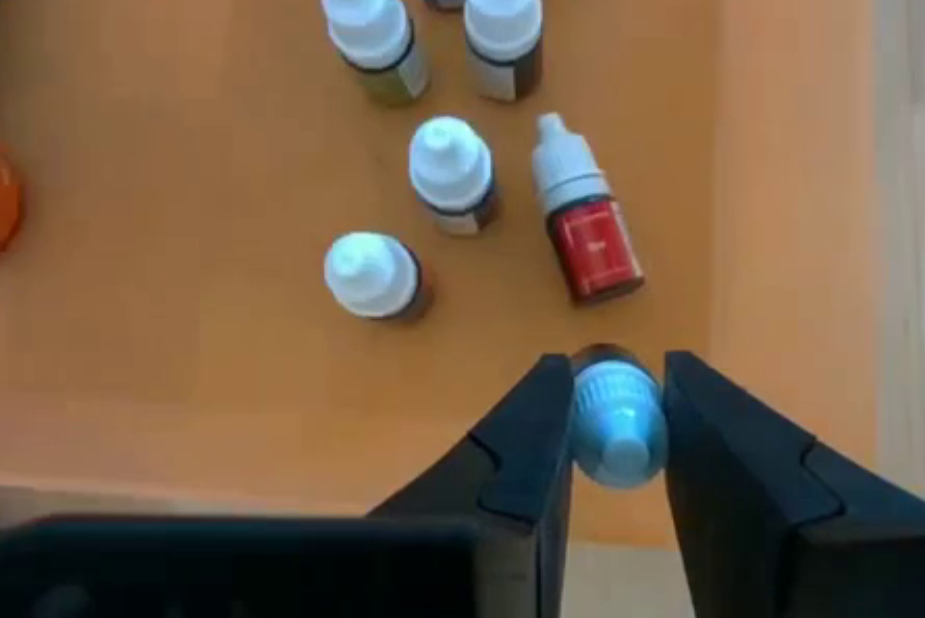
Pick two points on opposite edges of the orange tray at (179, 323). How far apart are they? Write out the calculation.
True size ~ 21.9 cm
Opposite edges: (30, 199), (874, 199)
Apparent size = 874 - 30 = 844 px
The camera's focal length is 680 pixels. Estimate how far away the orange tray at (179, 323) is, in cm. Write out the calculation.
Depth = focal length * true size / apparent size = 680 * 21.9 / 844 = 17.6 cm
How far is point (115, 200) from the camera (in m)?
0.17
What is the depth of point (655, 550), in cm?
16.0
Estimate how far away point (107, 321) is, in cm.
16.6
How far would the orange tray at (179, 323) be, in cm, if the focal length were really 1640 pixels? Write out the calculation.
Depth = focal length * true size / apparent size = 1640 * 21.9 / 844 = 42.6 cm
